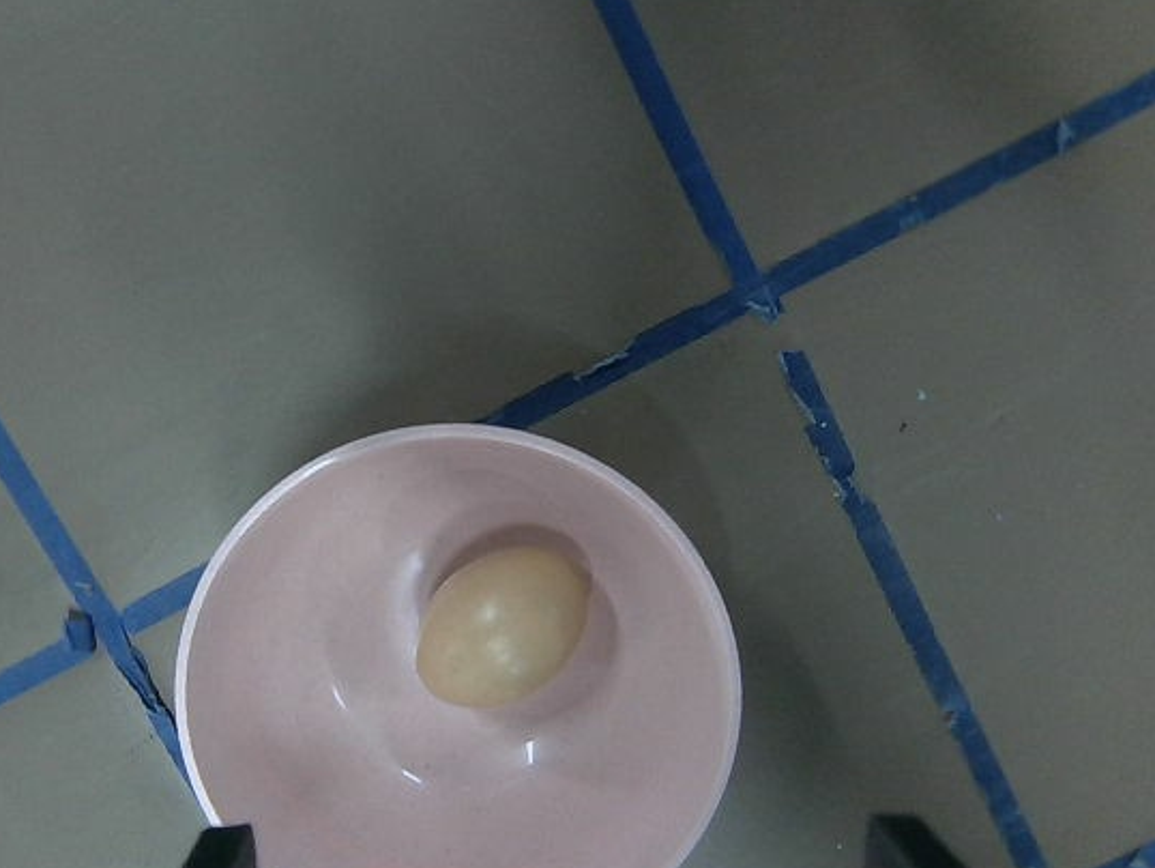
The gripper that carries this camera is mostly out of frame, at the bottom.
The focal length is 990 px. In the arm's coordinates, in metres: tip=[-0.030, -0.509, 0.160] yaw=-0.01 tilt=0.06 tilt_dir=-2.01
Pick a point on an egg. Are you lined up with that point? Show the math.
Egg: at (505, 617)
Where the gripper would land: (529, 618)
Gap right in the picture ~ -0.007 m
Gap up in the picture ~ 0.000 m
Picture right, in the arm's axes = (cos(yaw), sin(yaw)) = (cos(-0.01), sin(-0.01)) = (1.000, -0.010)
Picture up, in the arm's axes = (-sin(yaw), cos(yaw)) = (0.010, 1.000)
Move = gap right * picture right + gap up * picture up = -0.007 * (1.000, -0.010) + 0.000 * (0.010, 1.000) = (-0.007, 0.000) m
Goal = tip + move = (-0.030, -0.509) + (-0.007, 0.000) = (-0.037, -0.509) m
Distance to move = sqrt((-0.007)**2 + 0.000**2) = 0.007 m
Lined up (within 0.02 m)? 0.007 < 0.02, so yes
